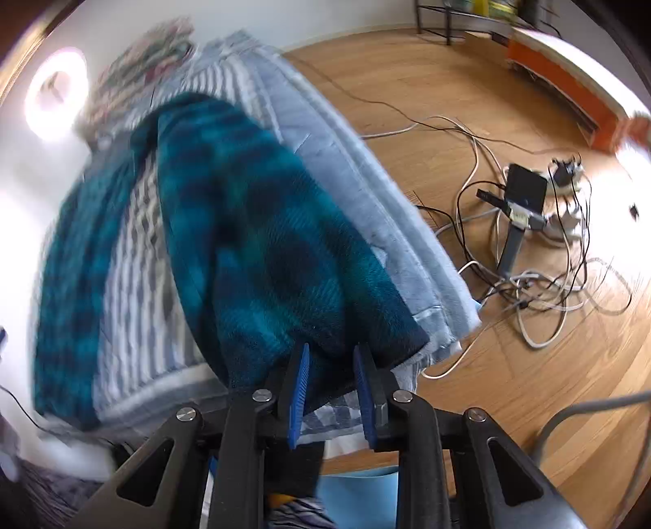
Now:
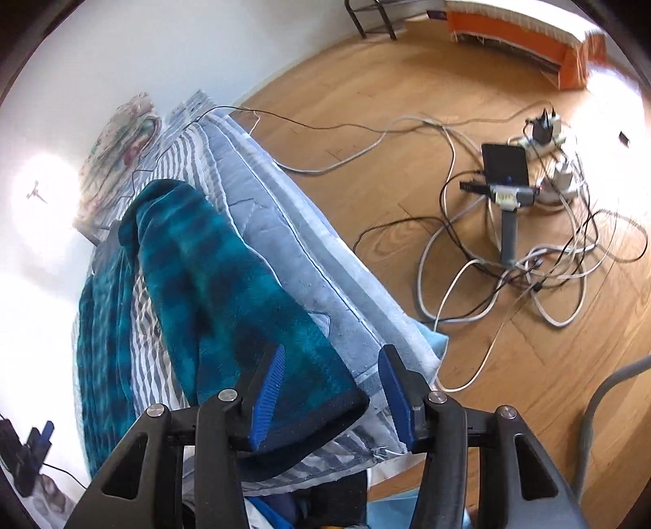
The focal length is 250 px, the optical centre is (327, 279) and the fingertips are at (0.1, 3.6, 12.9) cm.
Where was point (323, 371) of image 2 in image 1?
[384, 307]
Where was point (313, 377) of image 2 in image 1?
[374, 312]
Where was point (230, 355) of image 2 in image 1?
[262, 272]
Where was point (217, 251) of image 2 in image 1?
[265, 161]
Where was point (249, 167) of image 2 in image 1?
[304, 101]
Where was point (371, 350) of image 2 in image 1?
[425, 295]
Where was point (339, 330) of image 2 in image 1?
[396, 268]
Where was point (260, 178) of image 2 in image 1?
[317, 113]
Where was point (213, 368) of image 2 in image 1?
[237, 282]
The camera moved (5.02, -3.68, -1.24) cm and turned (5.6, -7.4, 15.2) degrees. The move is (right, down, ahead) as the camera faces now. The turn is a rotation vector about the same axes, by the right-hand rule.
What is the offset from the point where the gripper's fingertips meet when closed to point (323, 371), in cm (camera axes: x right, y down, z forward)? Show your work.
Same point in image 1: (384, 307)
Lens distortion: small
With the camera's turn undone = (384, 307) rotated by (-5.6, 7.4, -15.2) degrees = (429, 312)
Parallax in x = 429 − 323 = 106 px
Pixels from centre = 429 − 327 = 102 px
Depth = (focal length × move right − pixels from centre × move ahead) / parallax = (250 × 5.02 − 102 × (-1.24)) / 106 = (1255 − (-126.48)) / 106 = 1381.48 / 106 = 13.0 cm
Right of the camera ≈ -0.3 cm
Down from the camera ≈ 5.1 cm
From the fingertips = (right, down, depth) − fingertips = (-0.3, 5.1, 13.0) − (0.1, 3.6, 12.9) = (-0.4, 1.5, 0.1) cm
Between the fingers? maybe
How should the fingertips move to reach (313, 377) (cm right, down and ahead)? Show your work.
Same point in image 1: (374, 312)
Lens distortion: small
With the camera's turn undone = (374, 312) rotated by (-5.6, 7.4, -15.2) degrees = (420, 320)
Parallax in x = 420 − 313 = 107 px
Pixels from centre = 420 − 327 = 93 px
Depth = (focal length × move right − pixels from centre × move ahead) / parallax = (250 × 5.02 − 93 × (-1.24)) / 107 = (1255 − (-115.32)) / 107 = 1370.32 / 107 = 12.8 cm
Right of the camera ≈ -0.8 cm
Down from the camera ≈ 5.4 cm
From the fingertips = (right, down, depth) − fingertips = (-0.8, 5.4, 12.8) − (0.1, 3.6, 12.9) = (-0.9, 1.8, -0.1) cm
Between the fingers? maybe
